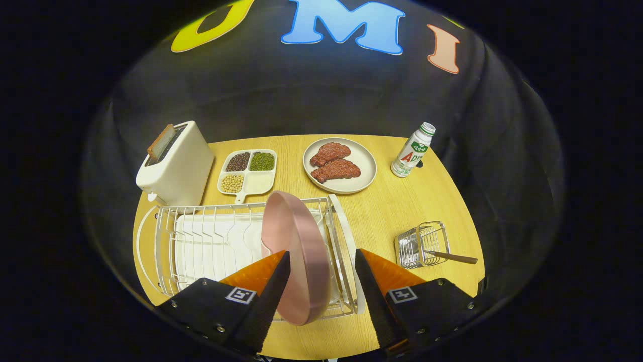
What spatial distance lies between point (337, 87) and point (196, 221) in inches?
22.68

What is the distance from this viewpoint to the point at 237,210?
334mm

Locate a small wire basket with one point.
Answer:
[422, 245]

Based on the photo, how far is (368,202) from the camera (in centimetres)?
40.7

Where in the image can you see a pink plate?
(296, 246)

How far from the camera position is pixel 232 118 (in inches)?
17.19

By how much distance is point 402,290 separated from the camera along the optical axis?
6.6 cm

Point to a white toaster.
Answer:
[176, 166]

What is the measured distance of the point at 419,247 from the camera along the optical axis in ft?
0.820

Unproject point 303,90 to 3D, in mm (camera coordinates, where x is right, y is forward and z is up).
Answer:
(-69, 410, 336)

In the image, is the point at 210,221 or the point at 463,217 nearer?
the point at 210,221

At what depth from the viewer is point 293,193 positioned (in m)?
0.396

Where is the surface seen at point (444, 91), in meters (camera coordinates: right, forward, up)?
(0.476, 0.415, 0.447)

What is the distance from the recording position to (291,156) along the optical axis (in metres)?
0.475

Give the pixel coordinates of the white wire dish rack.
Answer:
[201,241]

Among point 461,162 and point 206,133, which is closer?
point 206,133

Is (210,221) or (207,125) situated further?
(207,125)

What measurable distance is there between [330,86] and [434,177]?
48.9 centimetres

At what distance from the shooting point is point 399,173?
0.459 m

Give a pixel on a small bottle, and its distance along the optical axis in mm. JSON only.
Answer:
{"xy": [413, 151], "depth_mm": 378}

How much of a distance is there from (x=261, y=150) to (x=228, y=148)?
0.141 meters

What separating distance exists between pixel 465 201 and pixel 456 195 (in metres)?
0.337

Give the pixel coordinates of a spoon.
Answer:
(452,258)
